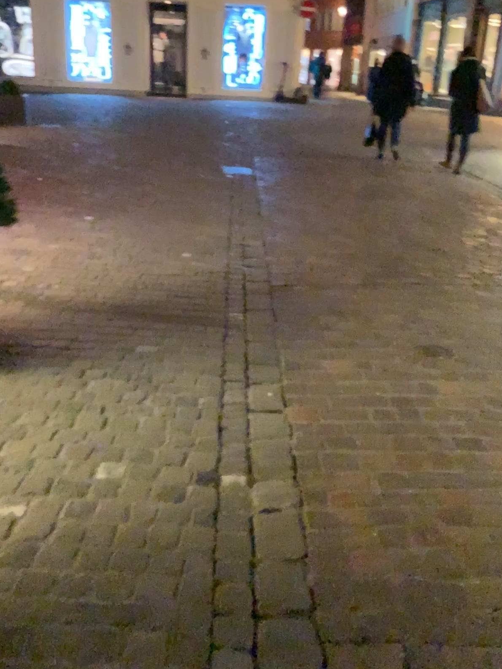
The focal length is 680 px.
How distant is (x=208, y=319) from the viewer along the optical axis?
11.6 ft

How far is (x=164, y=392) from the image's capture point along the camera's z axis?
2777 mm

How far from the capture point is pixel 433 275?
170 inches

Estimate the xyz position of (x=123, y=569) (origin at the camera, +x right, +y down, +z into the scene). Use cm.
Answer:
(-34, 62, 182)

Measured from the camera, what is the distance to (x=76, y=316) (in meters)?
3.46

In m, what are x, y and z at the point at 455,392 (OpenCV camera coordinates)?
(0.85, 0.24, 2.84)

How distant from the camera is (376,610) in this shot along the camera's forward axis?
5.64ft

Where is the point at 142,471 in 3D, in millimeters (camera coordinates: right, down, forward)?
(-358, 450, 2245)

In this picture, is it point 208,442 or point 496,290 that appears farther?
point 496,290

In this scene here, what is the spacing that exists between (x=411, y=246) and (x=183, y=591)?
12.1 feet

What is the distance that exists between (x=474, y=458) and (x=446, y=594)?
71cm

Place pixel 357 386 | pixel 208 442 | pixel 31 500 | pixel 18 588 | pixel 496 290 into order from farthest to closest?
pixel 496 290, pixel 357 386, pixel 208 442, pixel 31 500, pixel 18 588

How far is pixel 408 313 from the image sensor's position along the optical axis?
3.67 m

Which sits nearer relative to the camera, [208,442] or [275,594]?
[275,594]

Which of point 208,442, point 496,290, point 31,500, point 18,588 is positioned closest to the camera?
point 18,588

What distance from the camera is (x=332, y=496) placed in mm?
2161

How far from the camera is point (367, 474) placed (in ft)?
7.46

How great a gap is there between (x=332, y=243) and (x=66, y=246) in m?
1.89

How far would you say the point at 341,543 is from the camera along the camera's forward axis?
1.95 meters

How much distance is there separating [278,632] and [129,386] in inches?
54.1

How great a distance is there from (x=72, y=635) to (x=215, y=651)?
335 millimetres

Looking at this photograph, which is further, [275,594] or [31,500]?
[31,500]

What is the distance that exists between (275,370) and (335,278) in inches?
54.3
